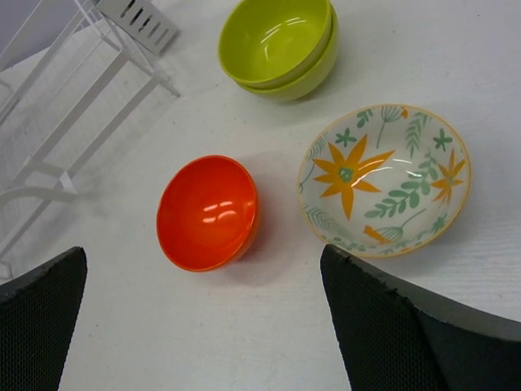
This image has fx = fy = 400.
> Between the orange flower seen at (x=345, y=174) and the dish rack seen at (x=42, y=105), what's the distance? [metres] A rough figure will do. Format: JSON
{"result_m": 0.59}
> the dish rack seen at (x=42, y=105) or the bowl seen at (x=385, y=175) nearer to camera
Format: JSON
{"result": "bowl"}
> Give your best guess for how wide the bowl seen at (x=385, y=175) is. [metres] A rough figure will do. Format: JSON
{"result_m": 0.12}
